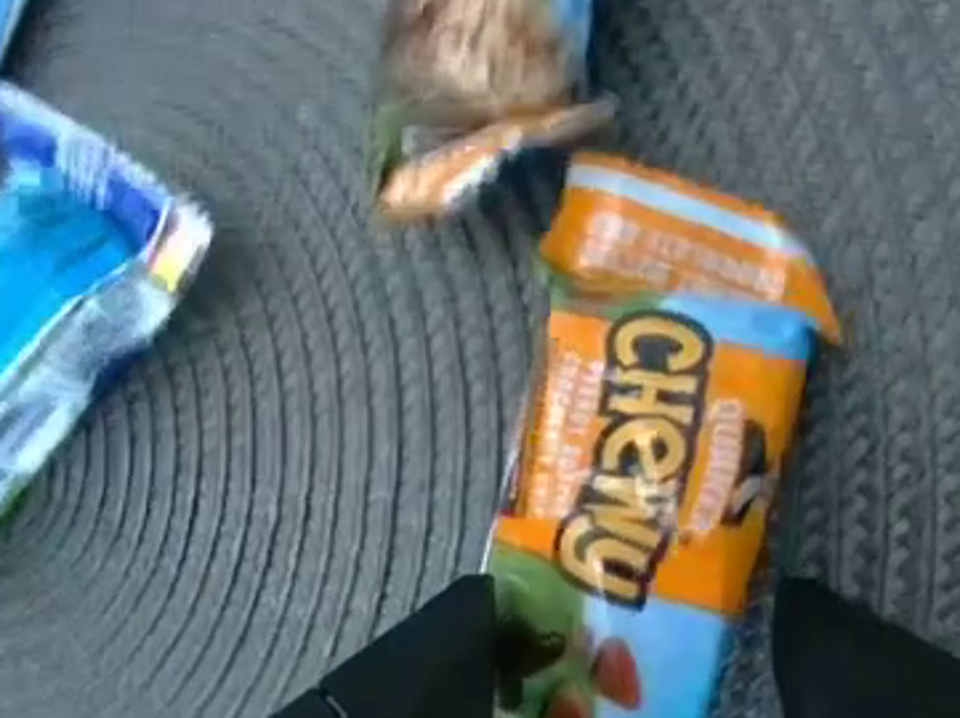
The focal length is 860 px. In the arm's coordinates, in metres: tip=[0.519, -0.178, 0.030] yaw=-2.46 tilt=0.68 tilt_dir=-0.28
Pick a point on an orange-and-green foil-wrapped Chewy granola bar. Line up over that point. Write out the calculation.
Orange-and-green foil-wrapped Chewy granola bar: at (628, 509)
Spot straight below the gripper: (637, 613)
Error right in the image ≈ 0.001 m
Error up in the image ≈ 0.012 m
Image right, in the arm's axes = (cos(yaw), sin(yaw)) = (cos(-2.46), sin(-2.46)) = (-0.777, -0.630)
Image up, in the arm's axes = (-sin(yaw), cos(yaw)) = (0.630, -0.777)
Move = error right × image right + error up × image up = 0.001 × (-0.777, -0.630) + 0.012 × (0.630, -0.777) = (0.007, -0.010) m
Goal = tip + move = (0.519, -0.178) + (0.007, -0.010) = (0.526, -0.188) m
Length of the move = √(0.007² + (-0.010)²) = 0.012 m
Already lined up (within 0.02 m)? 0.012 < 0.02, so yes
